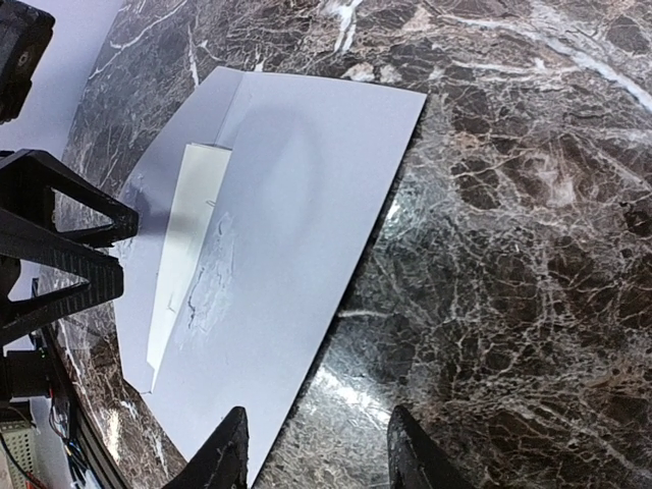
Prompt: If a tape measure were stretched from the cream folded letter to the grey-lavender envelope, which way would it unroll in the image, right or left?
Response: right

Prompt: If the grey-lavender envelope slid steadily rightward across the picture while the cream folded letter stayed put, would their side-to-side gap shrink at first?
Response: no

